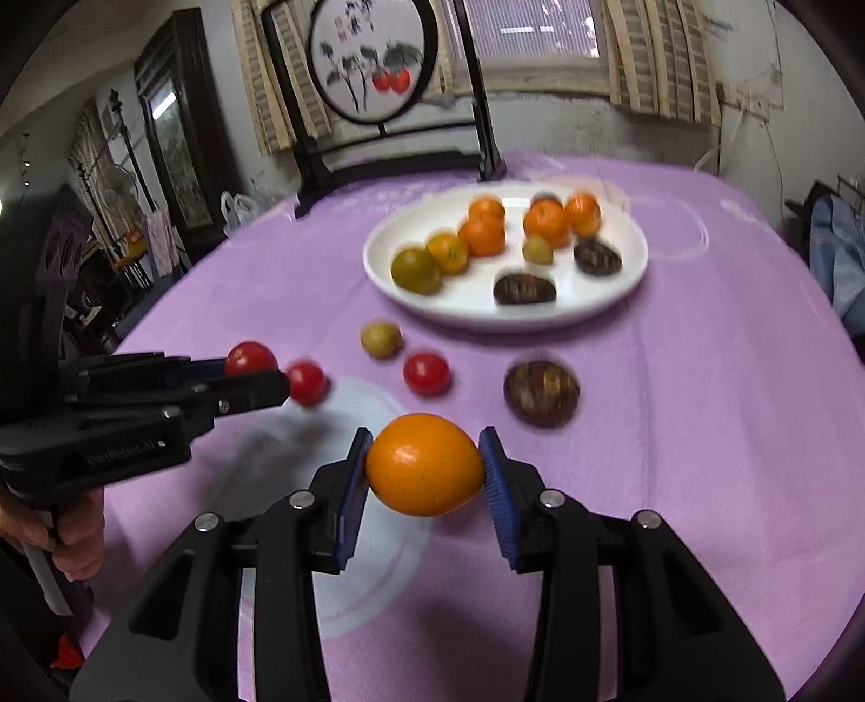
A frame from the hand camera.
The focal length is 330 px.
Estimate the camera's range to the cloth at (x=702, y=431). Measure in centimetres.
13.5 cm
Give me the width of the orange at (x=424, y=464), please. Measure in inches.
1.4 in
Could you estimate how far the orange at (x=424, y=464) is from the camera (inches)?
3.8 in
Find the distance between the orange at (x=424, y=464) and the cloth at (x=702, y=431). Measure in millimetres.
160 mm
